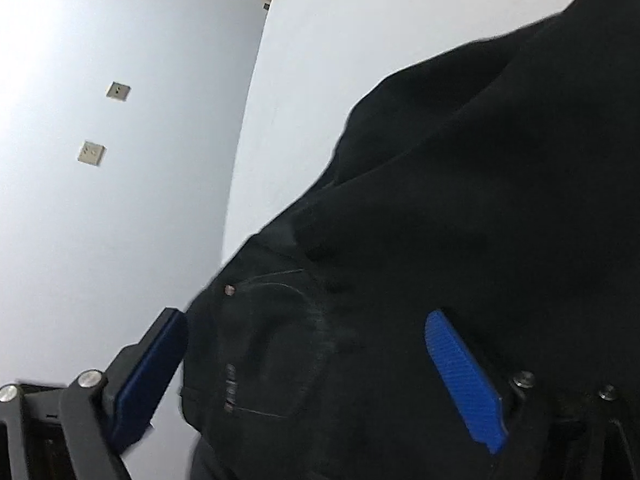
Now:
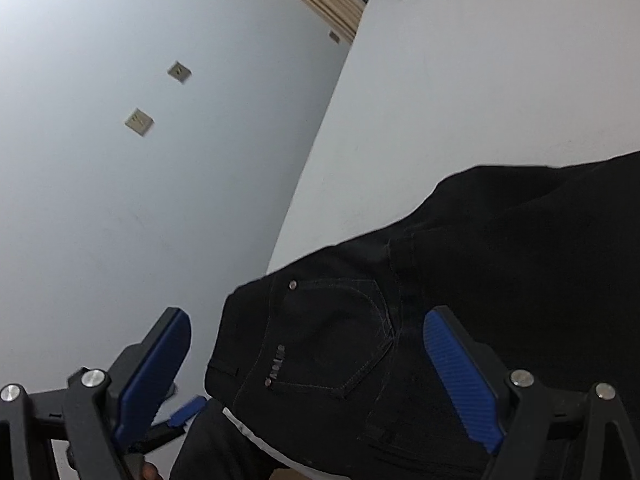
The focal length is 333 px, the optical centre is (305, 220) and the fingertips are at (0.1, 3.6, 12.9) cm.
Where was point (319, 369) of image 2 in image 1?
[267, 391]
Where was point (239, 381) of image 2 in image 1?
[205, 410]
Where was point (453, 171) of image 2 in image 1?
[362, 96]
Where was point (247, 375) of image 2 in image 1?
[210, 402]
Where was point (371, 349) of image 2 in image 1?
[311, 358]
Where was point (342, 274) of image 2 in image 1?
[272, 268]
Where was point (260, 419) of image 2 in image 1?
[227, 452]
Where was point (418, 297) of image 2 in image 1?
[349, 285]
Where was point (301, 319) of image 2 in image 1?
[243, 330]
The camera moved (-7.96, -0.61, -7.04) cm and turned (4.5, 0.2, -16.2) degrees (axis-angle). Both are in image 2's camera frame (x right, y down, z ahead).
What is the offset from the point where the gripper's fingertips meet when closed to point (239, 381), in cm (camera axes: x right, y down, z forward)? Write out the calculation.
Same point in image 1: (205, 410)
Lens distortion: too large to triangulate
Depth by eye ≈ 34.3 cm
Right of the camera ≈ -7.5 cm
Down from the camera ≈ 18.4 cm
Offset = (right, down, depth) - fingertips = (-7.5, 18.4, 34.3) - (0.1, 3.6, 12.9) = (-7.6, 14.8, 21.4) cm
Between the fingers? no
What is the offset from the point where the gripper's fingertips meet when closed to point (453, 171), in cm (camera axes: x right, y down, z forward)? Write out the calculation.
Same point in image 1: (362, 96)
Lens distortion: too large to triangulate
Depth by eye ≈ 31.4 cm
Right of the camera ≈ 15.2 cm
Down from the camera ≈ -5.0 cm
Offset = (right, down, depth) - fingertips = (15.2, -5.0, 31.4) - (0.1, 3.6, 12.9) = (15.1, -8.6, 18.5) cm
Between the fingers? no
